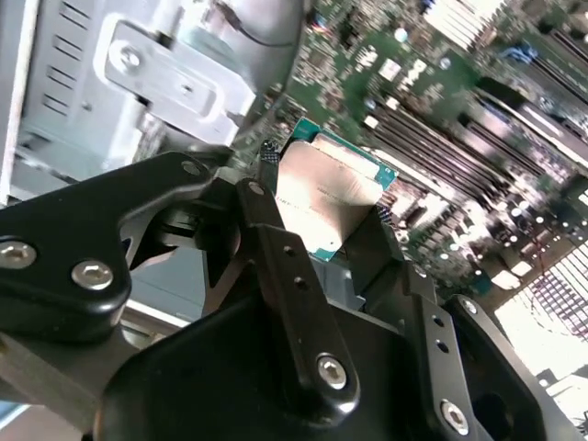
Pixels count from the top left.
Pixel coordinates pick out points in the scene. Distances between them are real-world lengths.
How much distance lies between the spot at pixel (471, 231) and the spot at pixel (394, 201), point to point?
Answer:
I get 87 millimeters.
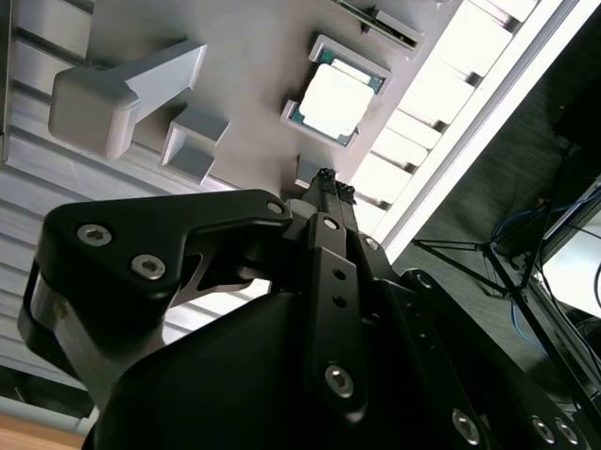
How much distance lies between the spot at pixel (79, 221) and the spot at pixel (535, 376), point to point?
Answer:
I get 2129 millimeters.
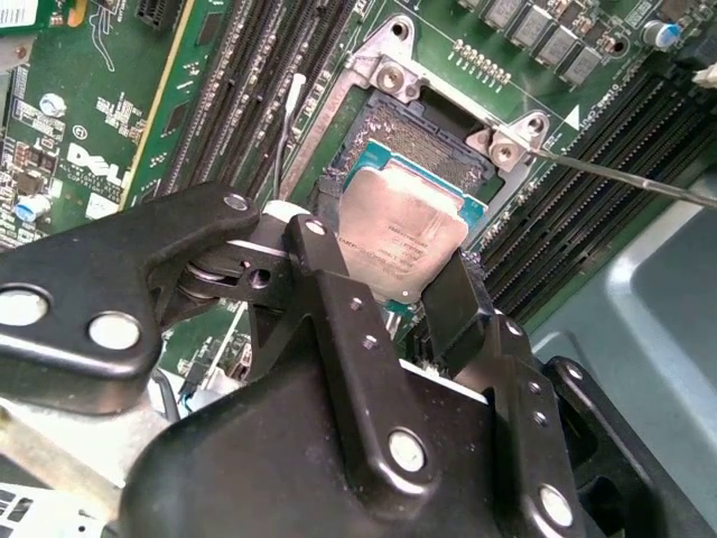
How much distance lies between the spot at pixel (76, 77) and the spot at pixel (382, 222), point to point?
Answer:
I get 117 millimeters.
